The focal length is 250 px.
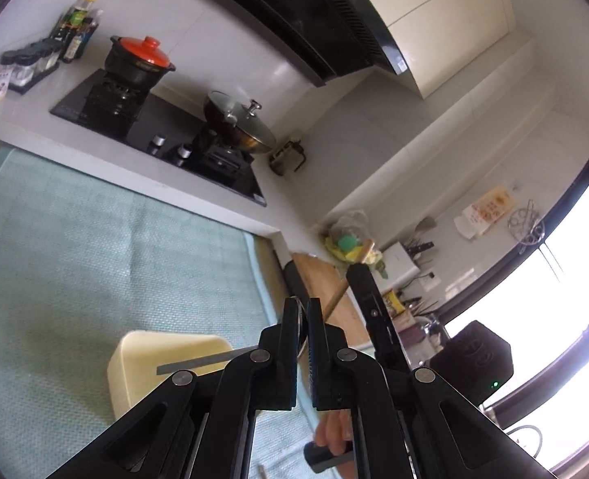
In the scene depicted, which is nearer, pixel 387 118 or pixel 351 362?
pixel 351 362

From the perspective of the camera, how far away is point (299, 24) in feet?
2.158

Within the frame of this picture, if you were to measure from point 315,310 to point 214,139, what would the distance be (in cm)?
79.3

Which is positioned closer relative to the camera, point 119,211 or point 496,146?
point 119,211

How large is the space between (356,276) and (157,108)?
34.99 inches

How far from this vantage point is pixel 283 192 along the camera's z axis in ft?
3.586

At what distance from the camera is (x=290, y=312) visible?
107 mm

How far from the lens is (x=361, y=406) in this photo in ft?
0.184

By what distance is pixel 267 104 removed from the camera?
1042mm

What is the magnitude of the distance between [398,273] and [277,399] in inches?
39.30

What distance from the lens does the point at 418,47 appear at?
619 mm

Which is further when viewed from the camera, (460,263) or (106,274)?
(460,263)

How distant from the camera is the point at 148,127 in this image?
0.604 meters

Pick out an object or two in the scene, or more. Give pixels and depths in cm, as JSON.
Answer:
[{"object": "metal spoon", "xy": [204, 363], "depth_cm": 29.0}, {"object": "cream container", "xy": [154, 362], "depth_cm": 26.3}, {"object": "teal cloth", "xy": [97, 256], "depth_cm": 35.4}]

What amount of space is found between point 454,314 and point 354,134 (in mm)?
946

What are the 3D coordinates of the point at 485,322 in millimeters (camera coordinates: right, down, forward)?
(908, 396, 898)

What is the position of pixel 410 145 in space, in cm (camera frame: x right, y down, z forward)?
(44.8, -36.5, 85.6)

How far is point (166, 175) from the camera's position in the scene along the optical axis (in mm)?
559
